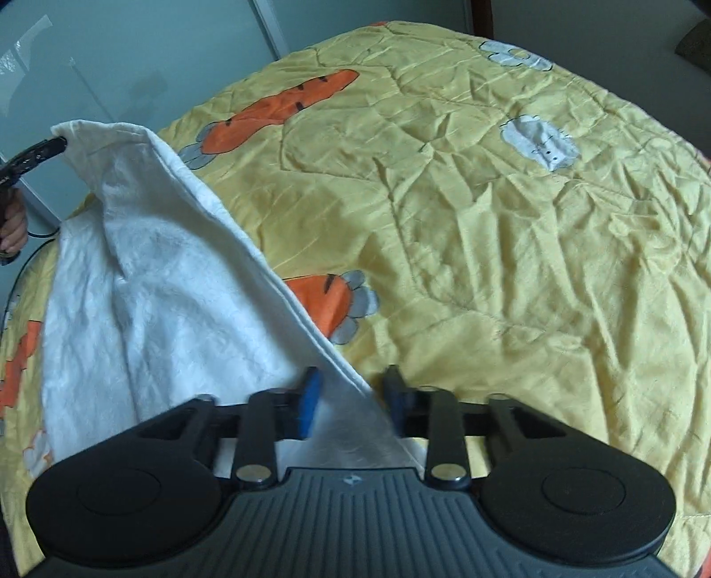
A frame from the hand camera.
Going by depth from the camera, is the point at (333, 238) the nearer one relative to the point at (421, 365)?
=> No.
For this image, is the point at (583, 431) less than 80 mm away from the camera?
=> No.
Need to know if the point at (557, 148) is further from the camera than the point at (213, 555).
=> Yes.
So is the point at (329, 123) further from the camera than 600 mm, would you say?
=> No.
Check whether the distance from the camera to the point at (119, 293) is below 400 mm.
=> Yes.
